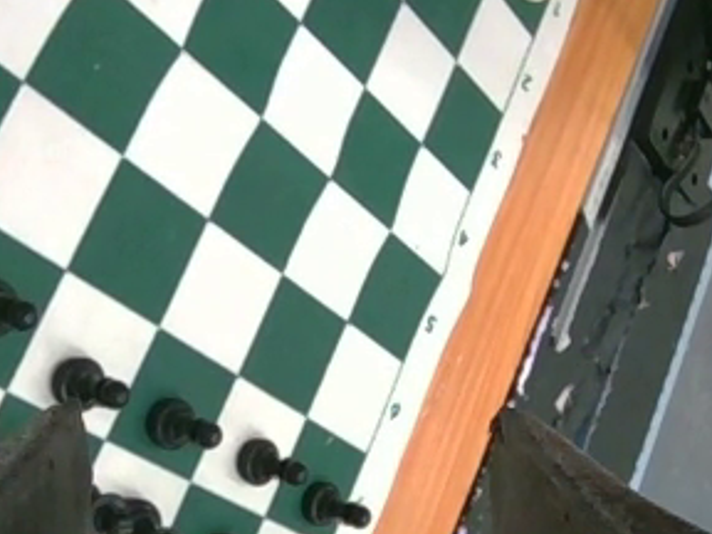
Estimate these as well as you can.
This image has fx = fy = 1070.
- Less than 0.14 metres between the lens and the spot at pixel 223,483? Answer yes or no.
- No
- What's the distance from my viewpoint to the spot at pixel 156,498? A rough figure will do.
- 0.32 metres
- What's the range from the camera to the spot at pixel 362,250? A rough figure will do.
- 0.38 metres
